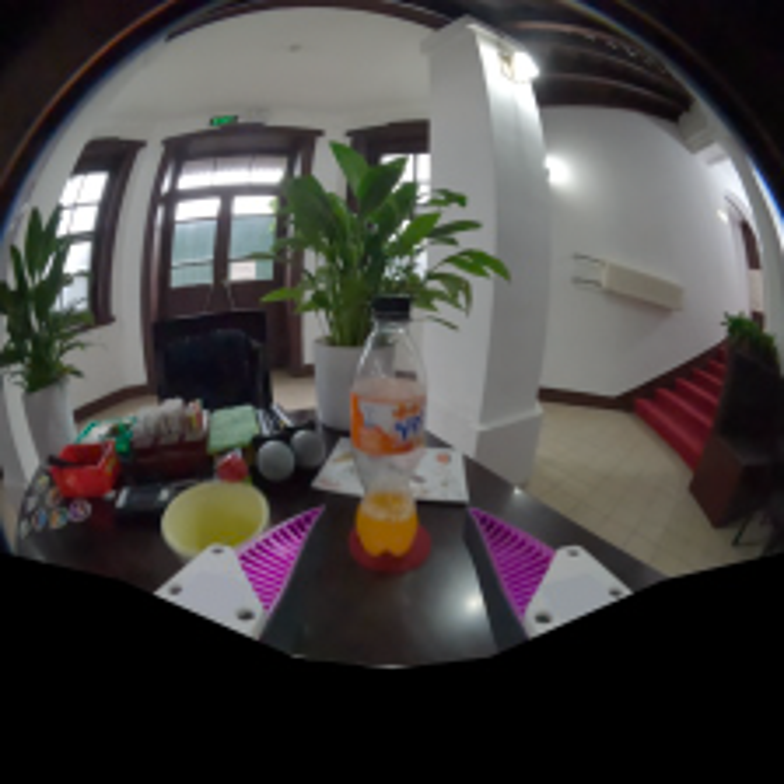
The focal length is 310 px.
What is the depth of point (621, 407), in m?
2.689
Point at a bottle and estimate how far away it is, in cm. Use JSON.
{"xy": [386, 393], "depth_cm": 20.2}
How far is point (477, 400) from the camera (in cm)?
122.2
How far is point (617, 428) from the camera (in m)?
2.256
